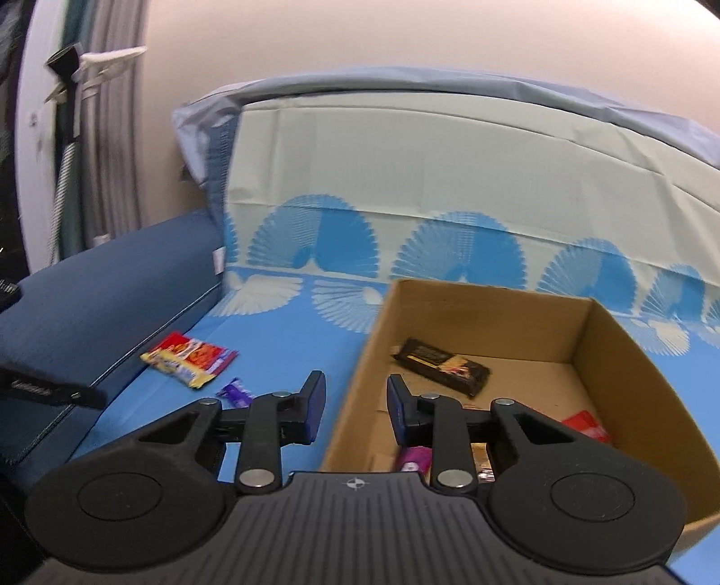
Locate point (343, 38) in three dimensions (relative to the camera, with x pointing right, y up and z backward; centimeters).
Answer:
(-3.4, 66.1, -65.6)

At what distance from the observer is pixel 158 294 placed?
476mm

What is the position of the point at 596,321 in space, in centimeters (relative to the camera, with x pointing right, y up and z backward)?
(31.3, -2.7, -35.7)

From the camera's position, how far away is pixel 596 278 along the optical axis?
59.4 cm

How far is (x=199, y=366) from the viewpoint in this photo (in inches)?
17.27

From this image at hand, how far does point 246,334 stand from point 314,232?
0.827ft

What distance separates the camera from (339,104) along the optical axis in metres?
0.614

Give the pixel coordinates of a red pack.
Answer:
[585, 428]

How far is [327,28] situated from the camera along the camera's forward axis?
25.55 inches

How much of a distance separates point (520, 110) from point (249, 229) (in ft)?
2.079

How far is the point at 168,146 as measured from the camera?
2.793 feet

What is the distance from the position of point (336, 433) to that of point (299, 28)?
0.935 m

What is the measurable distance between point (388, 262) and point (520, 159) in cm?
34.8

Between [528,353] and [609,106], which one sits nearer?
[528,353]

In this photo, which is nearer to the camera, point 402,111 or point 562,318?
point 562,318

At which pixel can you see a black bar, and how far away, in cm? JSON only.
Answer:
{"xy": [441, 367], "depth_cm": 39.0}

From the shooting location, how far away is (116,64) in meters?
0.470

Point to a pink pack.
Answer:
(414,459)

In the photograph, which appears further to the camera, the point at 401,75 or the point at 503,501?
the point at 401,75

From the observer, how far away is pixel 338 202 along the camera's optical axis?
650 millimetres
